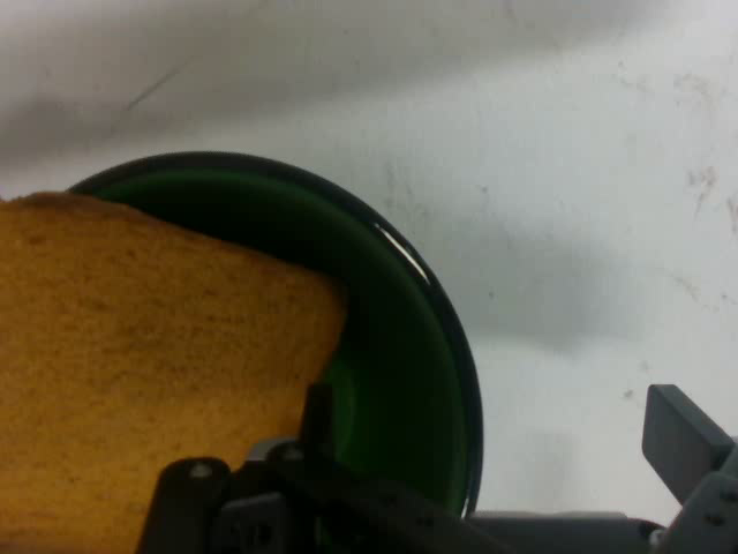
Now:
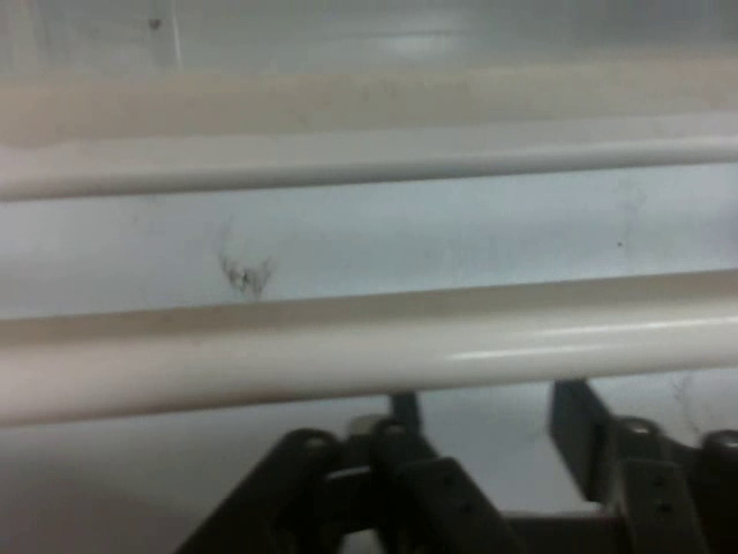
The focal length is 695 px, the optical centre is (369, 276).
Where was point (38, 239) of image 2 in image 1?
out of view
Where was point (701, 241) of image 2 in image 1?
out of view
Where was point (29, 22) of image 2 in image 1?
out of view
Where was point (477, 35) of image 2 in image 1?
out of view
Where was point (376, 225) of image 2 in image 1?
out of view
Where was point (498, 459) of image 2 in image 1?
[227, 55]
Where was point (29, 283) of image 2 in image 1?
out of view
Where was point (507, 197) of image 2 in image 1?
out of view
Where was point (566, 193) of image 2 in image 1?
out of view
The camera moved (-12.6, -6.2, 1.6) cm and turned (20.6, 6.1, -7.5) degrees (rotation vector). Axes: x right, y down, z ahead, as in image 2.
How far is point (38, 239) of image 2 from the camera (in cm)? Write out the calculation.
Match in image 1: out of view, so can't triangulate
Depth by eye ≈ 28.1 cm
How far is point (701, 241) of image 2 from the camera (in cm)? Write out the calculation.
Match in image 1: out of view, so can't triangulate
Depth by eye ≈ 29.7 cm
